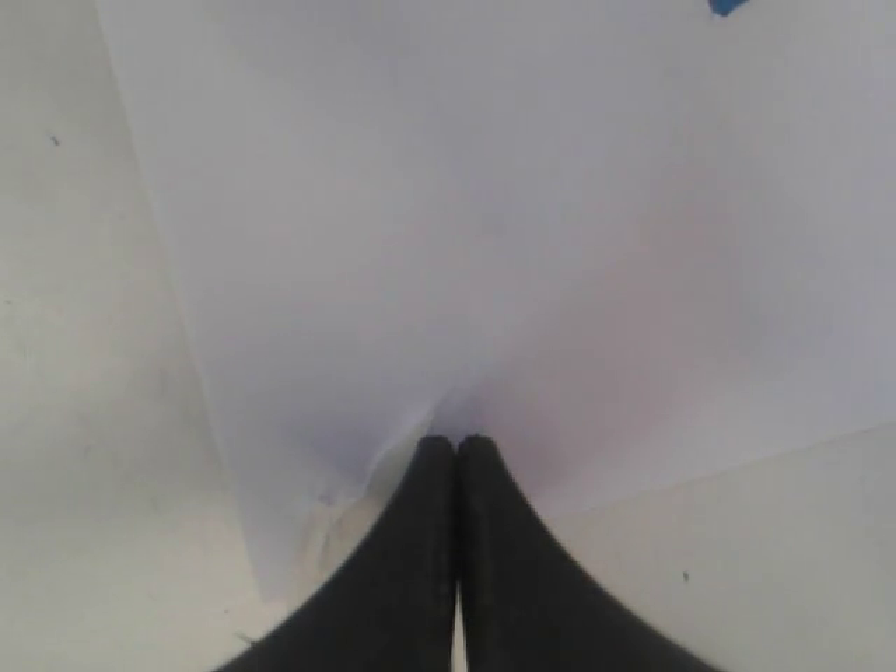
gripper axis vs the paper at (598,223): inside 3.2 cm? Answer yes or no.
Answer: No.
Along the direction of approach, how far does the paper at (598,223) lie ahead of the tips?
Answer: 21 mm.
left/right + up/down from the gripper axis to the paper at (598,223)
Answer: Right: 26 mm, up: 42 mm.
